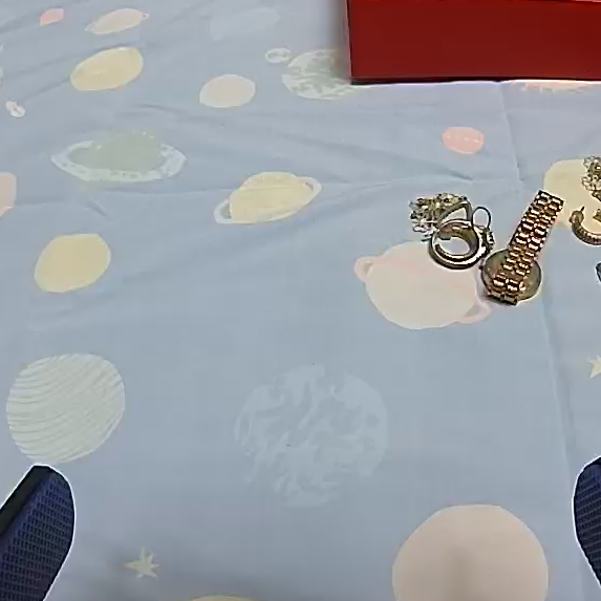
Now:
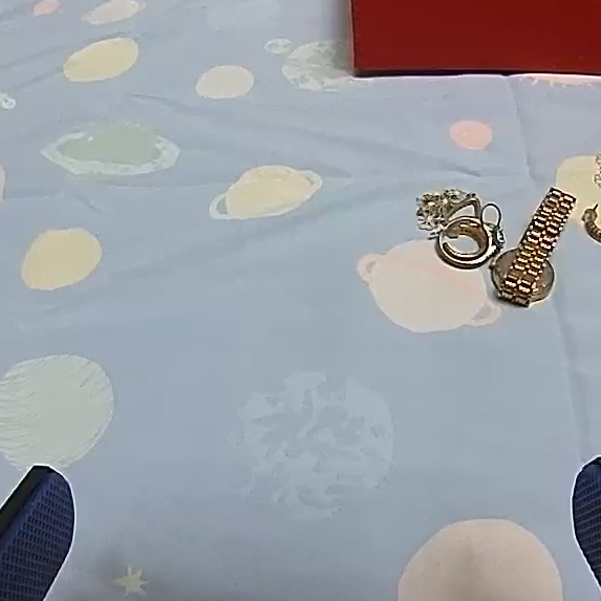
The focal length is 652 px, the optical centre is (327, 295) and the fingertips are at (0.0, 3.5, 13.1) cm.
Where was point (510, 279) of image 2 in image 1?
[498, 279]
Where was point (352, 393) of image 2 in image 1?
[349, 387]
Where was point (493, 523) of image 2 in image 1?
[482, 509]
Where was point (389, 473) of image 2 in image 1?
[383, 461]
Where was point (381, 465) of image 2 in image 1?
[376, 453]
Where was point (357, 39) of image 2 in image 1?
[353, 48]
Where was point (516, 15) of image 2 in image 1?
[507, 22]
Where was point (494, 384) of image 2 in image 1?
[483, 378]
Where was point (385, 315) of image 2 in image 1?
[380, 313]
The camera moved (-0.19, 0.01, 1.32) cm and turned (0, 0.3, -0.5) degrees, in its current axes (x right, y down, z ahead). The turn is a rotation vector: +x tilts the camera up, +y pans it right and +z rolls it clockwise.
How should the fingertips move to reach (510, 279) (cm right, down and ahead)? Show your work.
In image 1: (498, 279)
Lens distortion: small
With the camera's turn undone = (498, 279) rotated by (0, -0.3, 0.5) degrees = (494, 280)
Shift in x = 494 − 510 = -16 px
Pixels from centre = 494 − 327 = 167 px
Depth = (focal length × move right − pixels from centre × move ahead) / shift = (652 × (-0.19) − 167 × 1.32) / (-16) = (-123.88 − 220.44) / (-16) = -344.32 / (-16) = 21.5 cm
Right of the camera ≈ 6.2 cm
Down from the camera ≈ -0.5 cm
Offset = (right, down, depth) − fingertips = (6.2, -0.5, 21.5) − (0.0, 3.5, 13.1) = (6.2, -4.0, 8.4) cm
Would closing now pinch that exact spot? no
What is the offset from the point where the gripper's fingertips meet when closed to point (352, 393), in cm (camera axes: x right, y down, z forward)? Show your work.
In image 1: (349, 387)
Lens distortion: small
With the camera's turn undone = (349, 387) rotated by (0, -0.3, 0.5) degrees = (345, 387)
Shift in x = 345 − 352 = -7 px, too small to triangulate
Depth ≈ 20.6 cm
Right of the camera = (x − centre x) × depth / focal length = (352 − 327) × 20.6 / 652 = 0.8 cm
Down from the camera = (y − centre y) × depth / focal length = (393 − 295) × 20.6 / 652 = 3.1 cm
Offset = (right, down, depth) − fingertips = (0.8, 3.1, 20.6) − (0.0, 3.5, 13.1) = (0.8, -0.4, 7.5) cm
Would closing now pinch that exact spot? no
